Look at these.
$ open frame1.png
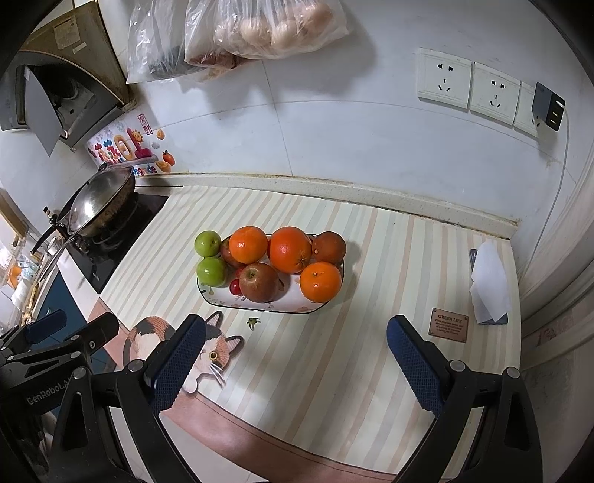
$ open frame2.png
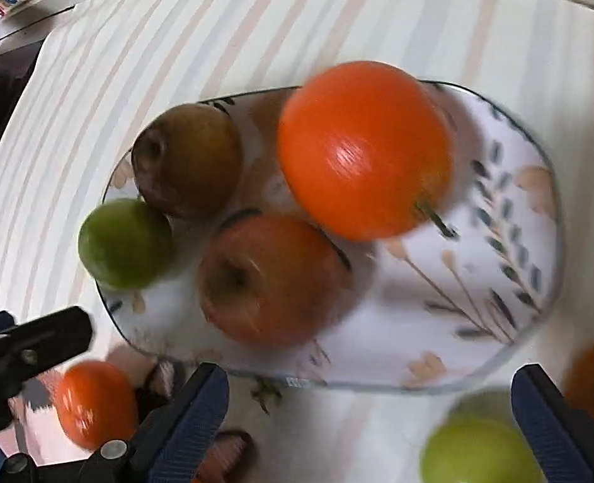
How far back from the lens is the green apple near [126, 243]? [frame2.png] About 20 cm from the camera.
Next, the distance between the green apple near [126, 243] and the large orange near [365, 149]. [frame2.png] Best guess: 14 cm.
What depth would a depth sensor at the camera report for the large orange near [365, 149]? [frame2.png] It's roughly 13 cm from the lens.
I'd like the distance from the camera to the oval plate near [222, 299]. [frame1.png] 38 cm from the camera.
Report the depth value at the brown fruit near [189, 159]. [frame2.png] The depth is 18 cm.
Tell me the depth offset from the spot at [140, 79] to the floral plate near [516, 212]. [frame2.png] I'd say -14 cm.
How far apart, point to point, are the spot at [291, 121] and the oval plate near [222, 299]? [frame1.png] Close to 36 cm.
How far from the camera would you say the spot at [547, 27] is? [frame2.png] Estimated at 19 cm.
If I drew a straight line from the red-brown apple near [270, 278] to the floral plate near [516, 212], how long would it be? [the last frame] It comes to 12 cm.
